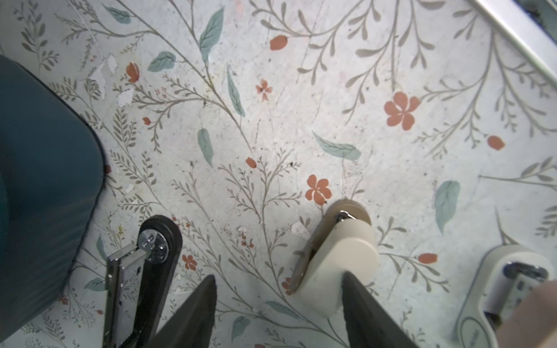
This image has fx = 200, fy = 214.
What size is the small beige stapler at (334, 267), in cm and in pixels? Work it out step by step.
True size ≈ 6.0 cm
Edges: (311, 305), (368, 214)
Apparent size = √((368 − 311)² + (305 − 214)²) = 107 px
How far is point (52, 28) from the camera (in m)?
0.150
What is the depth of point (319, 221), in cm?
13.3
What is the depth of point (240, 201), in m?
0.144
